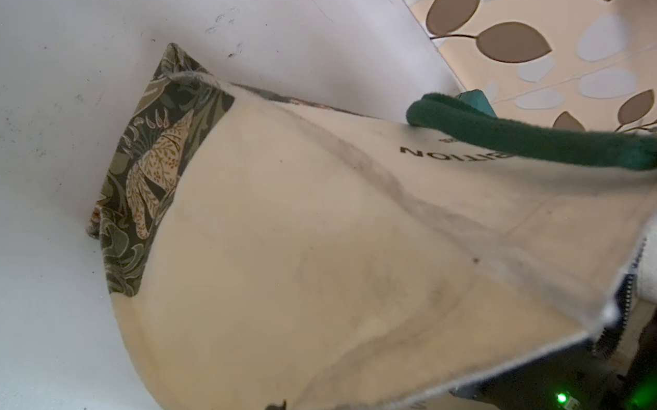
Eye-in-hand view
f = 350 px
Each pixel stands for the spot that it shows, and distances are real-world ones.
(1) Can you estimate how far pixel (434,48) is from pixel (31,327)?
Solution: 60.9 cm
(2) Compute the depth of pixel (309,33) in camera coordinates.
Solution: 38.3 cm
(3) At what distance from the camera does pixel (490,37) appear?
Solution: 60.4 cm
